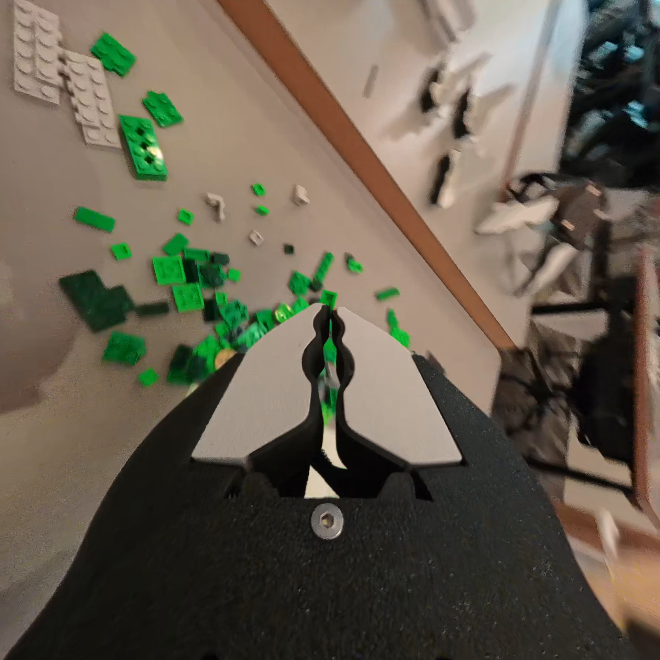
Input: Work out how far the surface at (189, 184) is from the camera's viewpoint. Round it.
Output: ~0.19 meters.
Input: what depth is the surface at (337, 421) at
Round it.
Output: ~0.07 meters.
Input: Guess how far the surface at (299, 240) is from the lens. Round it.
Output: ~0.24 meters.
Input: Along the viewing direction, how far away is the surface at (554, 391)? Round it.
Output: ~1.95 meters.
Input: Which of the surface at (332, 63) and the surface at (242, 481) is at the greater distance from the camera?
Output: The surface at (332, 63).
